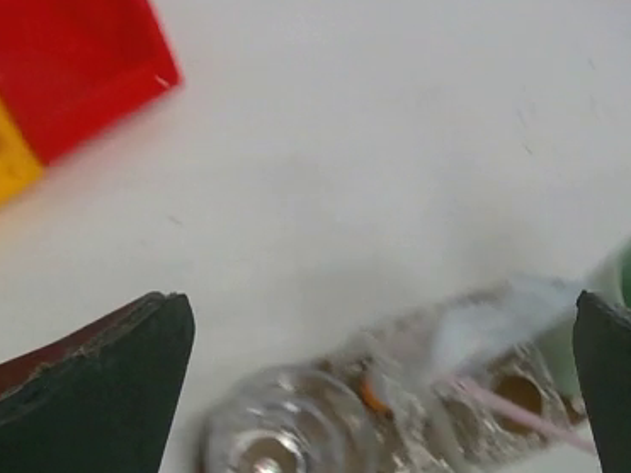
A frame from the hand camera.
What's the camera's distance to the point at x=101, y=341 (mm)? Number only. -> 114
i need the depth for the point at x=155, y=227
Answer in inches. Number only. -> 19.0
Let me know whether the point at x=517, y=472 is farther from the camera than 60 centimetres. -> no
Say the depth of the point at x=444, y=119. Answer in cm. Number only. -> 58.6
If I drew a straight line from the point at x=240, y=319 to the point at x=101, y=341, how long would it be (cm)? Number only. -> 35.7
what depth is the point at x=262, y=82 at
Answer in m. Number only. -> 0.559
